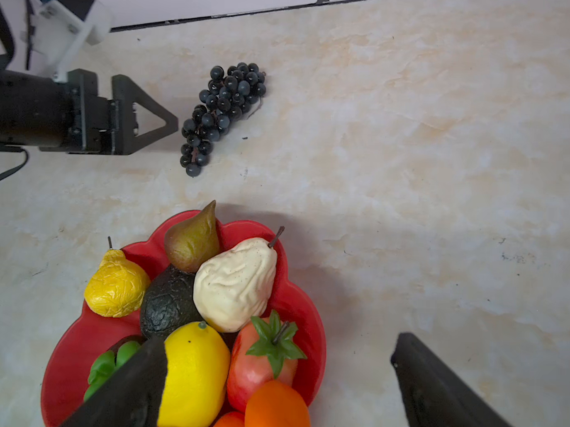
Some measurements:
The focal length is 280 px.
Quick question: if the gripper goes left, does it move away from the strawberry at (259, 365)? (yes/no)
Answer:
No
Which way along the image's horizontal axis does the red fruit bowl at (65, 365) need to go to meet the strawberry at (259, 365)? Reply with left or right.
Answer:
right
Should the gripper move down or up in the image to stay away from the strawberry at (259, 365)?
Answer:
up
